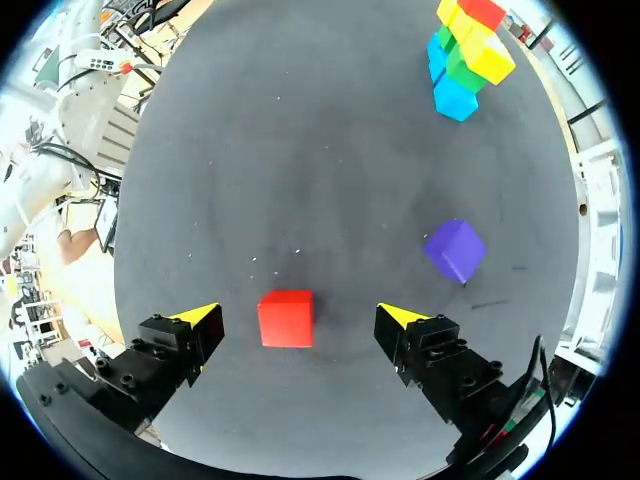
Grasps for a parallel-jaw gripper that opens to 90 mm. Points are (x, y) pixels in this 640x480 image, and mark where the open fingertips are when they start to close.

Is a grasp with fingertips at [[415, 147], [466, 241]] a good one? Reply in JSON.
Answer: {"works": false, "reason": "finger_hits_object"}

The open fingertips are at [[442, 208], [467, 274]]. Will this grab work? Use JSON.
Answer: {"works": true}

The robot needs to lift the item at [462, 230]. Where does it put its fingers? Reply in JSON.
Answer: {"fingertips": [[410, 276], [478, 226]]}

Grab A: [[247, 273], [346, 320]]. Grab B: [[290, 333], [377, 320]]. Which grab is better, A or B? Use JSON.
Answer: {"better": "A", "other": "finger_hits_object"}

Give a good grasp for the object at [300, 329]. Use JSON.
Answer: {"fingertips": [[254, 312], [330, 312]]}

